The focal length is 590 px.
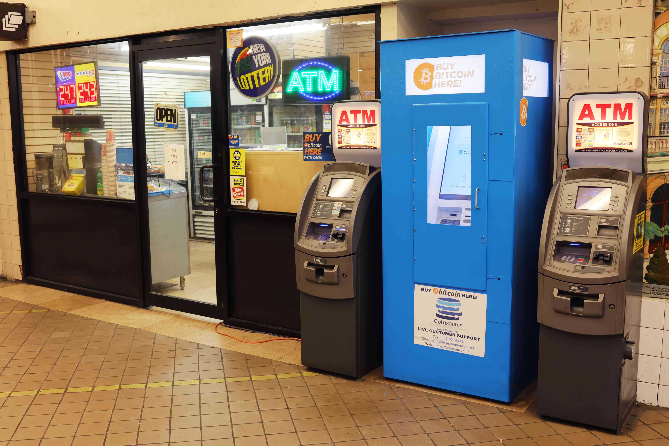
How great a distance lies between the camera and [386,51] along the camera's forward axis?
12.1 feet

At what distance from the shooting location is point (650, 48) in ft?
11.1

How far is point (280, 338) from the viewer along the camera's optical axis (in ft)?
15.6

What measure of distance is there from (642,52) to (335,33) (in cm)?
206

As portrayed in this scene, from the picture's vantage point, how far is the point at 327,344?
3.97m

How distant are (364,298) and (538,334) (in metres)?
1.17

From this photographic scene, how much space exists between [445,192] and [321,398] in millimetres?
1490

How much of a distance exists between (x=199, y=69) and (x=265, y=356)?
8.23ft

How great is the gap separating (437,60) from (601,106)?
3.14ft

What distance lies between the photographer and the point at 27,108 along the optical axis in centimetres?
652

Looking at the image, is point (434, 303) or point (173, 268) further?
point (173, 268)

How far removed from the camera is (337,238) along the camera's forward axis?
3820 millimetres

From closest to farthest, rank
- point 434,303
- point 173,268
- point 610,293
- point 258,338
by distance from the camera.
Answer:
point 610,293 < point 434,303 < point 258,338 < point 173,268

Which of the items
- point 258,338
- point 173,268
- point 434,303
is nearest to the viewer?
point 434,303

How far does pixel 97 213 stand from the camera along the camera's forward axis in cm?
598

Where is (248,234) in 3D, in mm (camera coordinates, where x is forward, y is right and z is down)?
(4957, -721, 98)

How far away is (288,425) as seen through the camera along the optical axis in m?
3.36

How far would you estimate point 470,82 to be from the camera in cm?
343

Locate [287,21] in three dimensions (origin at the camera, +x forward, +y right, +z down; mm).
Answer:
(4551, -365, -1552)

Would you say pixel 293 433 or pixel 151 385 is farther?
pixel 151 385

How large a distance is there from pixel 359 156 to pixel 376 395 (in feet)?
5.17

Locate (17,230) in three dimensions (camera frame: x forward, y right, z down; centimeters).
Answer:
(671, -361, 8)

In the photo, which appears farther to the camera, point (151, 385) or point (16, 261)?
point (16, 261)
